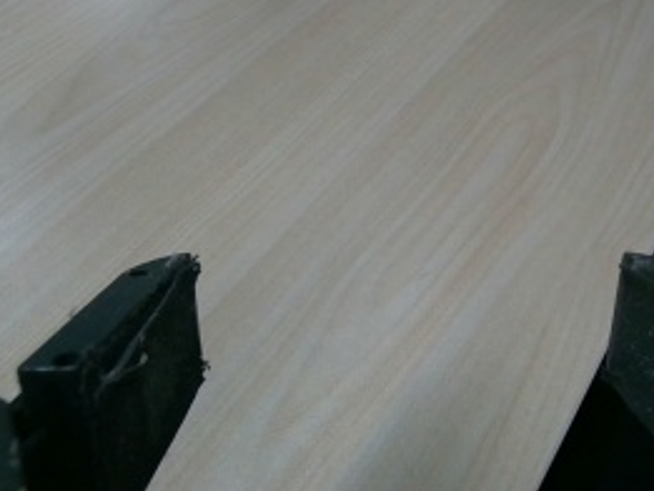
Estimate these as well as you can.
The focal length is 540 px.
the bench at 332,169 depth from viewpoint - 0.21 m
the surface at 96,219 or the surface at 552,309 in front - the surface at 552,309
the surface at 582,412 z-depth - 0.14 m
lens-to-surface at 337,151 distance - 0.22 m
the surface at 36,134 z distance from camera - 0.25 m
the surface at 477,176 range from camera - 0.20 m
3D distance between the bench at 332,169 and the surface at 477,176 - 0.05 m
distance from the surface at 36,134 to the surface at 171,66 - 0.07 m
